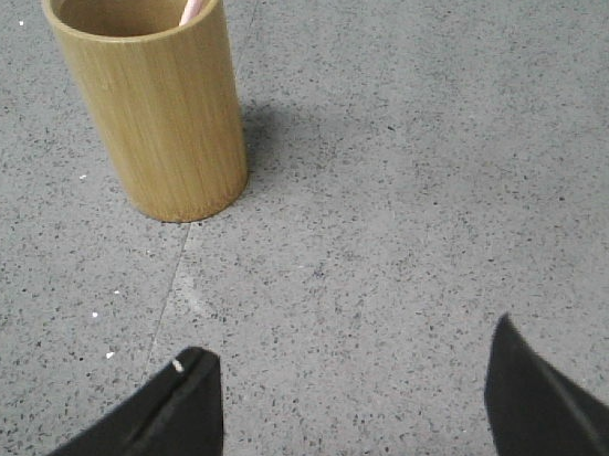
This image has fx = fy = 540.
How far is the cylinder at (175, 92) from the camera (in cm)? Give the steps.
Real span ≈ 7.4 cm
Endpoints: (88, 106), (234, 84)
Span in the image = sqrt((234 - 88)^2 + (106 - 84)^2) = 148 px
Distance from the camera = focal length * real span / span in the image = 540 * 7.4 / 148 = 27.0 cm
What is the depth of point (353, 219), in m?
0.347
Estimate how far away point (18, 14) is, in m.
0.472
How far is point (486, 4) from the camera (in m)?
0.495
